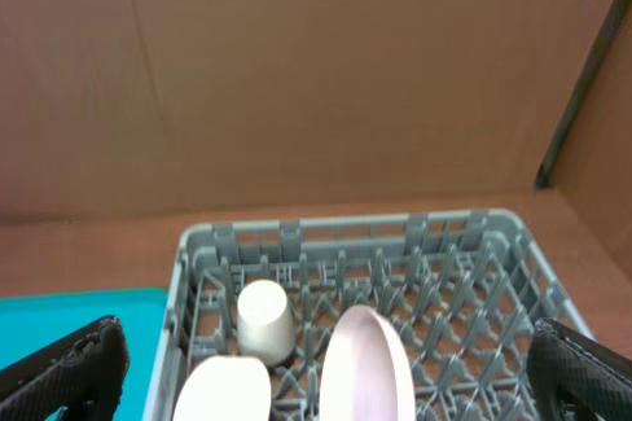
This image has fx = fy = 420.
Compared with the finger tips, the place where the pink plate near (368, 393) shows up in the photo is lower.
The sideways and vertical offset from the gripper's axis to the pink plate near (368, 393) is 43 mm right and 298 mm down.
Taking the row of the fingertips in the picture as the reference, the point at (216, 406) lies below it.
